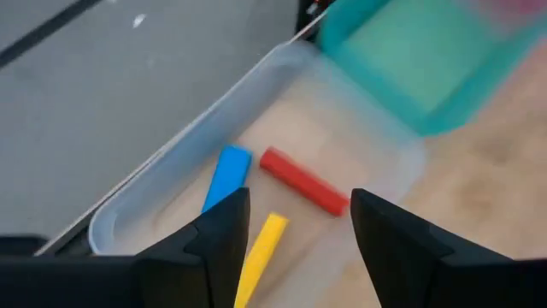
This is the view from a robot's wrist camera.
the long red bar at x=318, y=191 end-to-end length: 7.9 cm
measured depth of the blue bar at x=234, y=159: 22.1 cm
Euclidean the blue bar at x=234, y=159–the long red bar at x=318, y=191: 7.2 cm
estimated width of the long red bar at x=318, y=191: 1.9 cm
